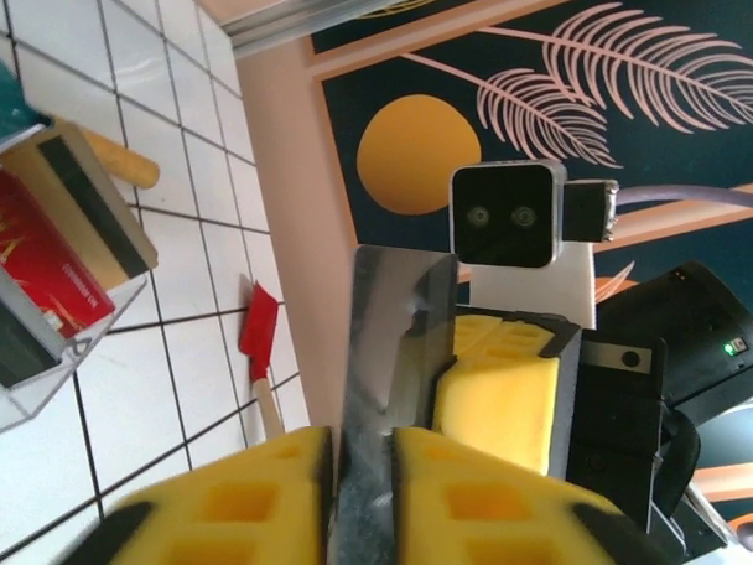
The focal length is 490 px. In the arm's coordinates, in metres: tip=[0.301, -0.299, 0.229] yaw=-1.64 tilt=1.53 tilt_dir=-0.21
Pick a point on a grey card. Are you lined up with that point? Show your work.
Grey card: at (388, 381)
Going straight down, the gripper lands at: (361, 448)
Error right in the image ~ -0.006 m (measured in the arm's xy plane; from this camera angle, the point appears right of the landing spot)
Error up in the image ~ 0.011 m
Image right, in the arm's axes = (cos(yaw), sin(yaw)) = (cos(-1.64), sin(-1.64)) = (-0.069, -0.998)
Image up, in the arm's axes = (-sin(yaw), cos(yaw)) = (0.998, -0.069)
Move = error right * image right + error up * image up = -0.006 * (-0.069, -0.998) + 0.011 * (0.998, -0.069) = (0.011, 0.005) m
New position = tip + move = (0.301, -0.299) + (0.011, 0.005) = (0.312, -0.294) m
Distance to move = sqrt(0.011**2 + 0.005**2) = 0.012 m
Lined up (within 0.02 m)? 0.012 < 0.02, so yes
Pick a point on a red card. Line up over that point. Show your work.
Red card: at (22, 262)
Going straight down, the gripper lands at: (361, 448)
Error right in the image ~ -0.004 m
Error up in the image ~ 0.134 m
Image right, in the arm's axes = (cos(yaw), sin(yaw)) = (cos(-1.64), sin(-1.64)) = (-0.069, -0.998)
Image up, in the arm's axes = (-sin(yaw), cos(yaw)) = (0.998, -0.069)
Move = error right * image right + error up * image up = -0.004 * (-0.069, -0.998) + 0.134 * (0.998, -0.069) = (0.134, -0.005) m
New position = tip + move = (0.301, -0.299) + (0.134, -0.005) = (0.435, -0.304) m
Distance to move = sqrt(0.134**2 + (-0.005)**2) = 0.134 m
Lined up already (within 0.02 m)? 0.134 >= 0.02, so no
